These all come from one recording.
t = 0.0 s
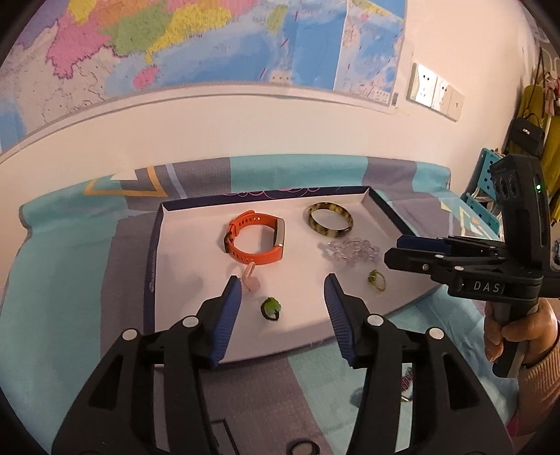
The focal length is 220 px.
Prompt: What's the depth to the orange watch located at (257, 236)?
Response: Measured from the camera, the orange watch located at (257, 236) is 24.1 cm away.

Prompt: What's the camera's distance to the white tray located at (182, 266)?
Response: Measured from the camera, the white tray located at (182, 266) is 19.8 cm away.

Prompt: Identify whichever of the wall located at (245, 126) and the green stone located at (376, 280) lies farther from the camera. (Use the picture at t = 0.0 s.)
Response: Ranking the wall located at (245, 126) and the green stone located at (376, 280) by depth, the farther comes out as the wall.

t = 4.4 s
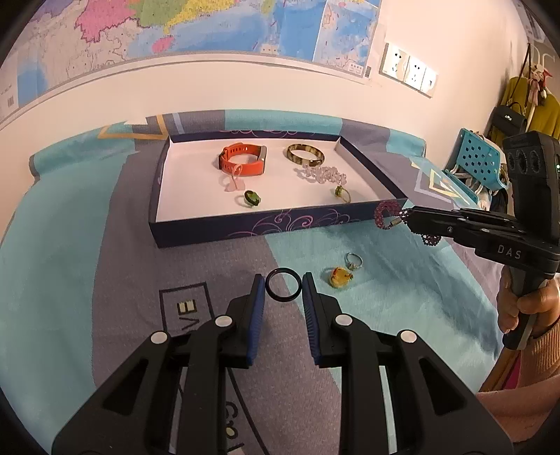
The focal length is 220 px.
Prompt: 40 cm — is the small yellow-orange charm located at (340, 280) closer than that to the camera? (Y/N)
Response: Y

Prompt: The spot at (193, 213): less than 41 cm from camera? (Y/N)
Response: Y

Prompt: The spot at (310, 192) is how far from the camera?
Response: Seen from the camera, the spot at (310, 192) lies at a depth of 26.5 cm.

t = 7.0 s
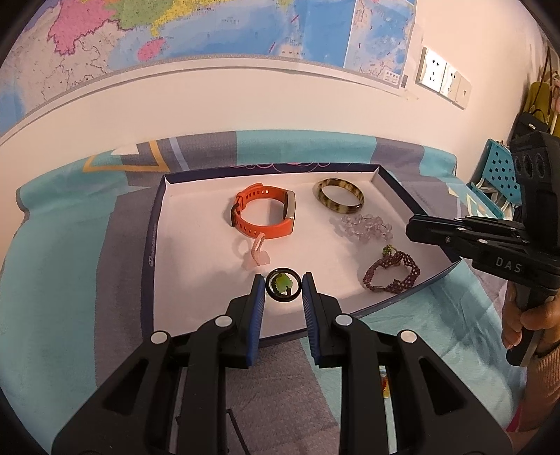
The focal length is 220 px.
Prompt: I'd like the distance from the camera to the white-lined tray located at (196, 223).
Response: From where the picture was taken, the white-lined tray located at (196, 223) is about 20.3 cm away.

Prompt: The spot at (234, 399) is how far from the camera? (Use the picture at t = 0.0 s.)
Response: The distance between the lens and the spot at (234, 399) is 11.7 cm.

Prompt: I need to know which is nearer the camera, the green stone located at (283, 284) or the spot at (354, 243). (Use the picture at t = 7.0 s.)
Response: Comparing how far the green stone located at (283, 284) and the spot at (354, 243) are from the camera, the nearer is the green stone located at (283, 284).

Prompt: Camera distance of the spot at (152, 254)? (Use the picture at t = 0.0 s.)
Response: The depth of the spot at (152, 254) is 17.4 cm.

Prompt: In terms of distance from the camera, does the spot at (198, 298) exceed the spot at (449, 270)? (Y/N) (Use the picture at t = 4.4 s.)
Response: N

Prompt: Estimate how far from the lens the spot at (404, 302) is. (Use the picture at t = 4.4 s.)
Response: From the lens, the spot at (404, 302) is about 17.2 cm away.

